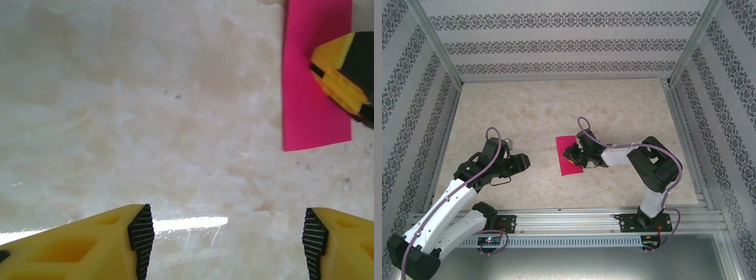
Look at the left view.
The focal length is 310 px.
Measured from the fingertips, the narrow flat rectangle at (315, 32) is 9.7 inches away.
